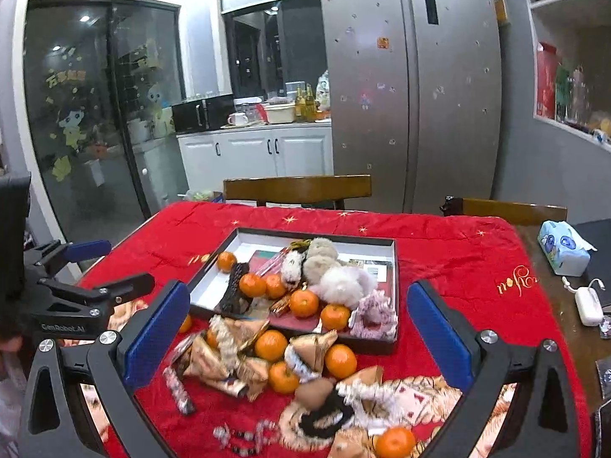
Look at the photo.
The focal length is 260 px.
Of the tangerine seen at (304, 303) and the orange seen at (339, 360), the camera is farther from the tangerine.
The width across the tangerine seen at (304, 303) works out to 39 mm.
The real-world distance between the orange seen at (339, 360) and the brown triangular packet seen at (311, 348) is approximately 36 mm.
